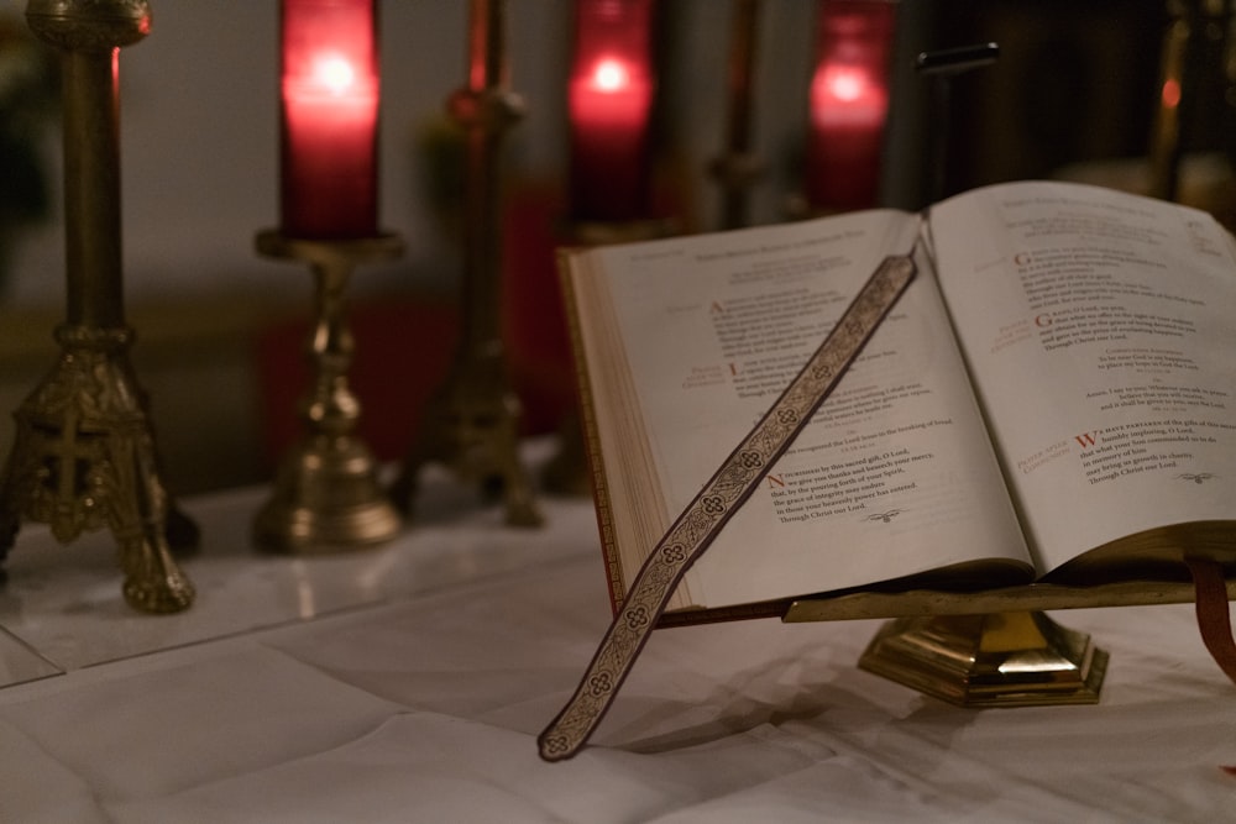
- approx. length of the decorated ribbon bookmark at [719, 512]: 0.4 metres.
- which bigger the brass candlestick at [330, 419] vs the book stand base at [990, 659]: The brass candlestick.
